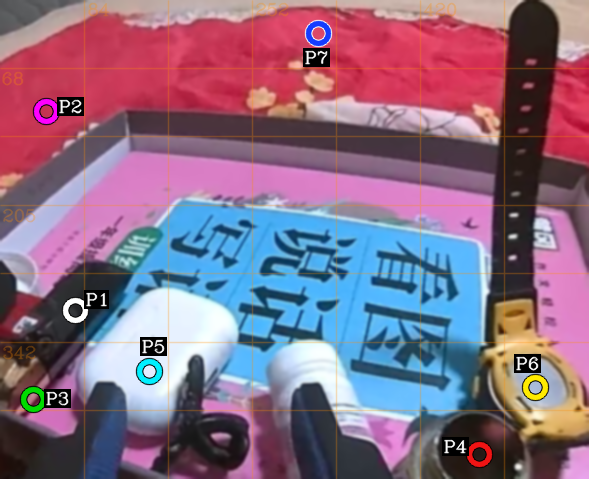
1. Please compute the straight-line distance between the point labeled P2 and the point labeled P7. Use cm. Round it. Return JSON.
{"result_cm": 30}
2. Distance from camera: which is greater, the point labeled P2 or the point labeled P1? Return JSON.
{"result": "point labeled P2"}
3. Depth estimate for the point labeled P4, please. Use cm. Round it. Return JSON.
{"result_cm": 12}
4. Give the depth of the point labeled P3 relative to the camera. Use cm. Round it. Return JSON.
{"result_cm": 16}
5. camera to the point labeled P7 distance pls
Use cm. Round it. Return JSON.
{"result_cm": 53}
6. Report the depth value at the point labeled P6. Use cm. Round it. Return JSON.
{"result_cm": 15}
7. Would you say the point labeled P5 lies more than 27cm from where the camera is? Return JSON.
{"result": false}
